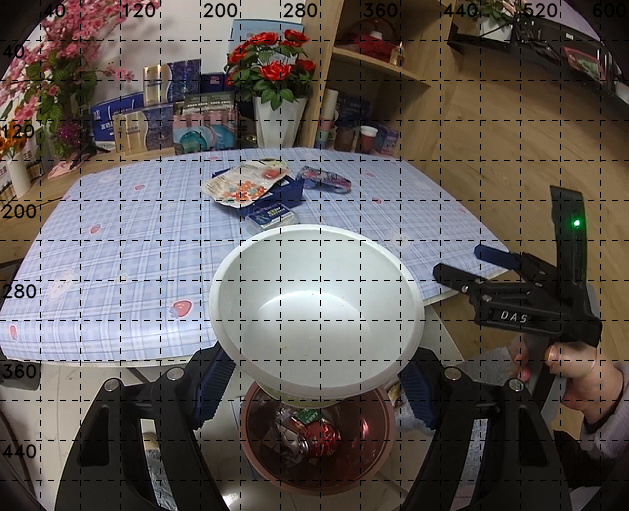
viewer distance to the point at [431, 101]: 27.2 in
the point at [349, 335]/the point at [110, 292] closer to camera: The point at [349, 335]
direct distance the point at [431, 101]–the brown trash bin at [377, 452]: 42.0 in
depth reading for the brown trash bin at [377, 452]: 12.1 in
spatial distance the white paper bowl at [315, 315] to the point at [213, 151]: 26.6 in
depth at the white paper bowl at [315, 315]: 5.2 in
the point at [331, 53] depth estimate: 20.1 in
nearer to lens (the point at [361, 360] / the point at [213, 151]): The point at [361, 360]
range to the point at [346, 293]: 5.4 in
